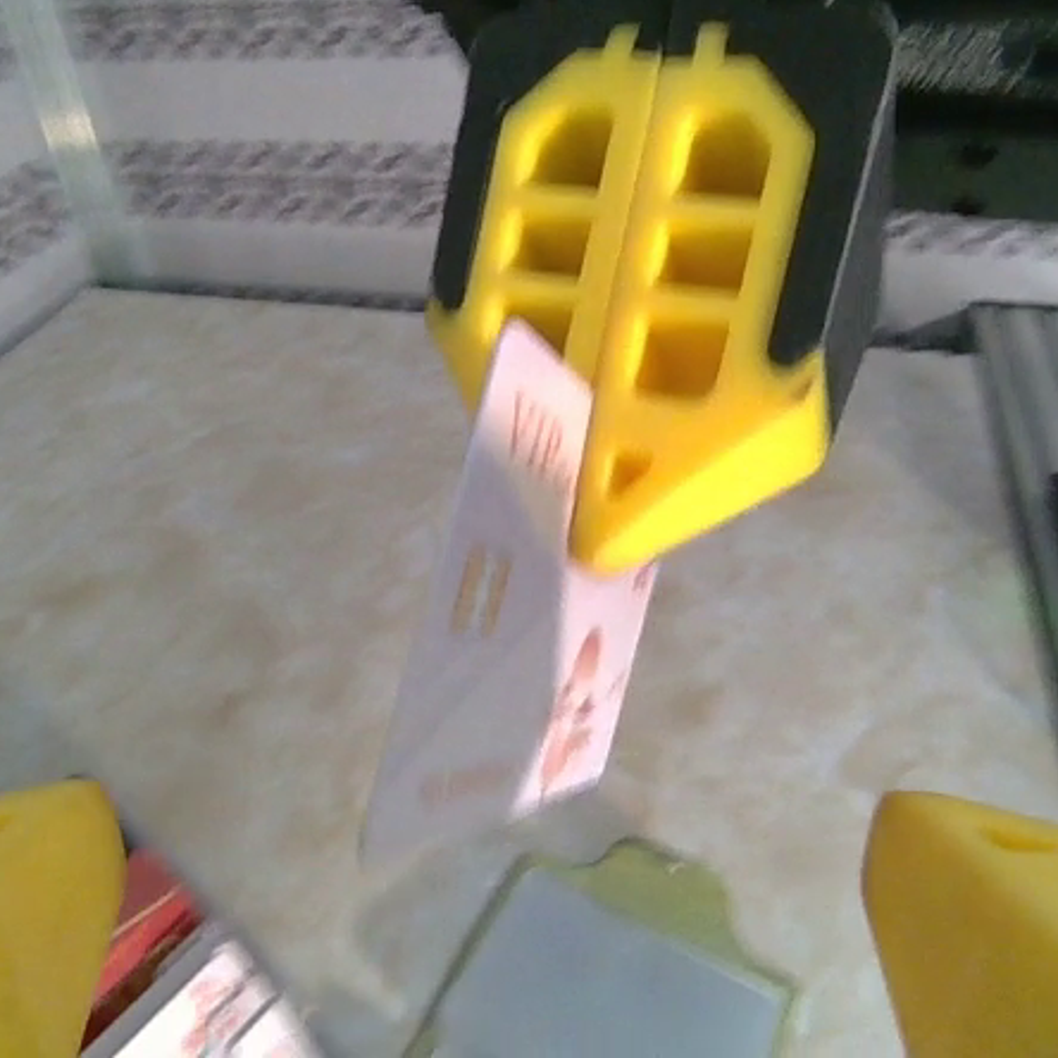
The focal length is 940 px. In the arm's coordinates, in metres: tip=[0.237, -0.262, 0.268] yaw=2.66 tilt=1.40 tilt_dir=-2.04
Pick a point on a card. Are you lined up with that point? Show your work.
Card: pixel (513, 630)
Where the gripper would land if lowered vertically: below the image
Offset right in the image ≈ 0.004 m
Offset up in the image ≈ 0.023 m
Image right, in the arm's axes = (cos(yaw), sin(yaw)) = (cos(2.66), sin(2.66)) = (-0.886, 0.463)
Image up, in the arm's axes = (-sin(yaw), cos(yaw)) = (-0.463, -0.886)
Move = offset right * image right + offset up * image up = 0.004 * (-0.886, 0.463) + 0.023 * (-0.463, -0.886) = (-0.014, -0.019) m
Goal = tip + move = (0.237, -0.262) + (-0.014, -0.019) = (0.223, -0.281) m
Length of the move = sqrt((-0.014)^2 + (-0.019)^2) = 0.024 m
Lined up (within 0.02 m)? 0.024 >= 0.02, so no
